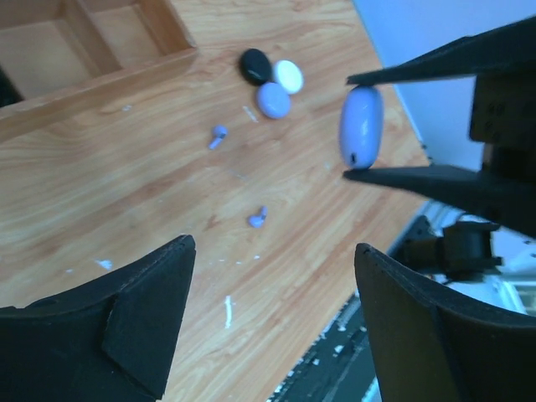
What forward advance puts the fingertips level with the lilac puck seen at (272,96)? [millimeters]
Still 306 millimeters.
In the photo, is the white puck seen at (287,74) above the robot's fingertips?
Yes.
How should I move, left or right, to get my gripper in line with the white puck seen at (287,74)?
Right, judging by the image.
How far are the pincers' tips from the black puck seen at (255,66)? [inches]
Distance is 13.5 inches.
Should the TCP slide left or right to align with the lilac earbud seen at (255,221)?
Looks like left.
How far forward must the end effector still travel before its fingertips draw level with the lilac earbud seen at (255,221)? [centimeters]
15.5 centimeters from the fingertips.
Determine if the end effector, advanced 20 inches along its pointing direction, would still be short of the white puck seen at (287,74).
No
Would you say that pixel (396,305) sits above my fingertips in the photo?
No.
